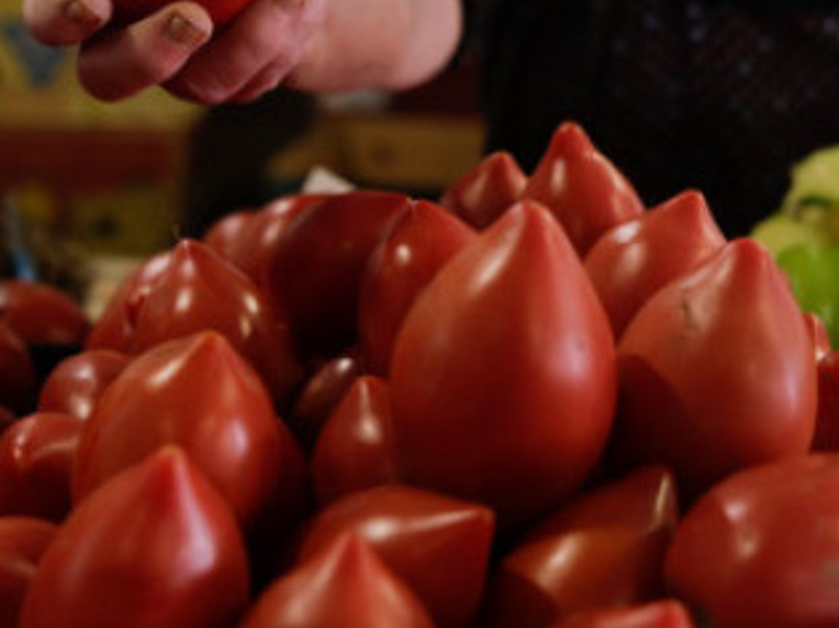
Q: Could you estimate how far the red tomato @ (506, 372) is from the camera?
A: About 777 mm
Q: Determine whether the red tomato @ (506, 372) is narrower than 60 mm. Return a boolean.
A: False
